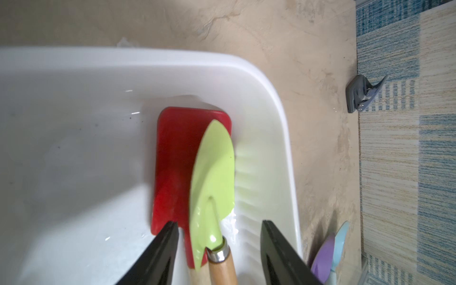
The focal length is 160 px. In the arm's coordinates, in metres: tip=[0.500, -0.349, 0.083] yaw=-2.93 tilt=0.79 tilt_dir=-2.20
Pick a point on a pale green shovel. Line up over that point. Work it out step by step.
Pale green shovel: pixel (212, 173)
Spot straight below the gripper: (206, 218)
Offset right in the picture ≈ 0.004 m
Offset up in the picture ≈ 0.029 m
Picture right, in the arm's axes = (cos(yaw), sin(yaw)) = (cos(-2.93), sin(-2.93)) = (-0.978, -0.210)
Picture up, in the arm's axes = (-sin(yaw), cos(yaw)) = (0.210, -0.978)
Move = offset right · picture right + offset up · picture up = 0.004 · (-0.978, -0.210) + 0.029 · (0.210, -0.978) = (0.002, -0.029) m
New position = tip + move = (0.500, -0.349) + (0.002, -0.029) = (0.502, -0.378) m
Distance to move = √(0.002² + (-0.029)²) = 0.029 m
Already lined up (within 0.02 m)? 0.029 ≥ 0.02, so no
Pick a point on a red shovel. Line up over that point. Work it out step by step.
Red shovel: pixel (172, 152)
Spot straight below the gripper: (206, 218)
Offset right in the picture ≈ -0.018 m
Offset up in the picture ≈ 0.042 m
Picture right, in the arm's axes = (cos(yaw), sin(yaw)) = (cos(-2.93), sin(-2.93)) = (-0.978, -0.210)
Picture up, in the arm's axes = (-sin(yaw), cos(yaw)) = (0.210, -0.978)
Move = offset right · picture right + offset up · picture up = -0.018 · (-0.978, -0.210) + 0.042 · (0.210, -0.978) = (0.026, -0.037) m
New position = tip + move = (0.500, -0.349) + (0.026, -0.037) = (0.526, -0.386) m
Distance to move = √(0.026² + (-0.037)²) = 0.045 m
Already lined up (within 0.02 m)? 0.045 ≥ 0.02, so no
